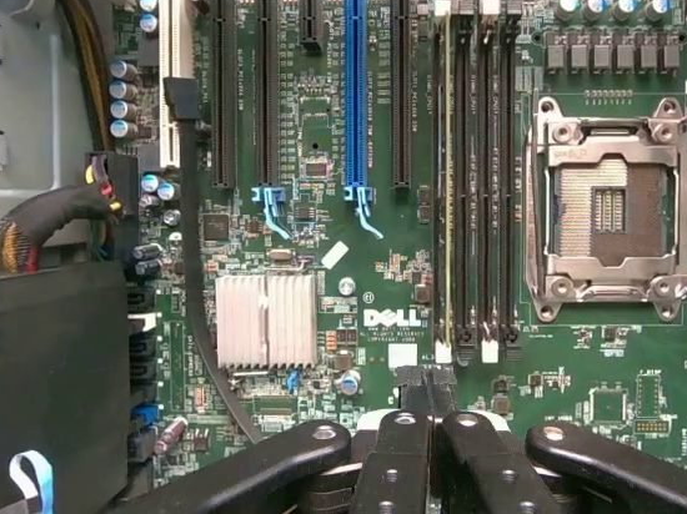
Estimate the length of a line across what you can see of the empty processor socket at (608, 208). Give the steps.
Real size ≈ 8.3 cm
Edge pixels: (608, 119), (609, 301)
Apparent size = √((609 - 608)² + (301 - 119)²) = 182 px
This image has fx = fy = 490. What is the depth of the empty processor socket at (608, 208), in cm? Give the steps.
Distance from the camera = focal length × real size / apparent size = 490 × 8.3 / 182 = 22.3 cm
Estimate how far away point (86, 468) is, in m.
0.181
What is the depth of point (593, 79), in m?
0.225
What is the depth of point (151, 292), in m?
0.231
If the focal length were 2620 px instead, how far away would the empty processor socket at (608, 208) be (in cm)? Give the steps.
Distance from the camera = focal length × real size / apparent size = 2620 × 8.3 / 182 = 119.5 cm
